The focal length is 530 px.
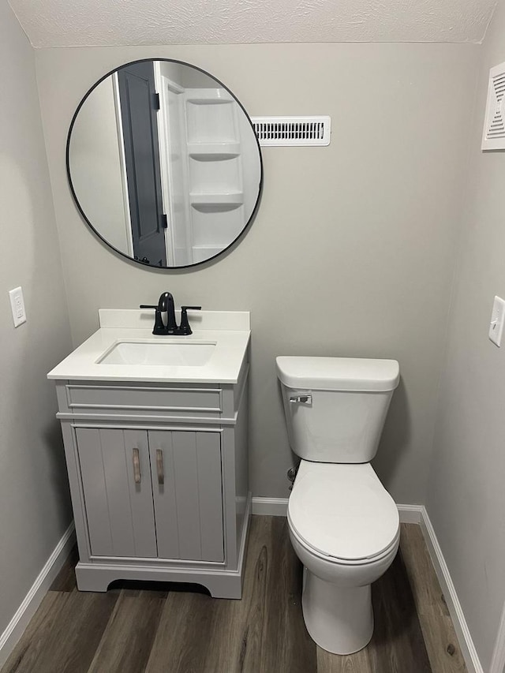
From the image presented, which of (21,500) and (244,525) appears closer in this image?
(21,500)

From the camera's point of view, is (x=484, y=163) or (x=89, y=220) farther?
(x=89, y=220)

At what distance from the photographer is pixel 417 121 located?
1.79 meters

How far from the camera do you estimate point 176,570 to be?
6.28 feet

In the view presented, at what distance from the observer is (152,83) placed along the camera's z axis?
181cm

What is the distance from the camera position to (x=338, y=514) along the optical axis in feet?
5.44

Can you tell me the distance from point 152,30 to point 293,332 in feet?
3.80

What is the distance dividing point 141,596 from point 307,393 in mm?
970

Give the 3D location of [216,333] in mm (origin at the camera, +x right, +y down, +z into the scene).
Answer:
(-141, -12, 2059)

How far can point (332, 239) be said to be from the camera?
6.38ft

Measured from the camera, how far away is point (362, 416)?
190 centimetres

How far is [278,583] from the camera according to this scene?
1.99 meters

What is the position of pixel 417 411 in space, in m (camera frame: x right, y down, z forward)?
(0.67, 0.30, 2.14)

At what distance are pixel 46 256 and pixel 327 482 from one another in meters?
1.30

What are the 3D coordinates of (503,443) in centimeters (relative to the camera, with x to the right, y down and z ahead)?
(69, 30, 145)

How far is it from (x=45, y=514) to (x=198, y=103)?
5.21 ft

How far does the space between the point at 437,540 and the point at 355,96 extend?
1680 mm

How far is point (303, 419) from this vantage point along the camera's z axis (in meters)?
1.92

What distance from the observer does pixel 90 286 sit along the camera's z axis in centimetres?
207

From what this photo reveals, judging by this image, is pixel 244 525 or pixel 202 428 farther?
pixel 244 525

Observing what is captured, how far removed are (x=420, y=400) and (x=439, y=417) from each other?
0.32ft
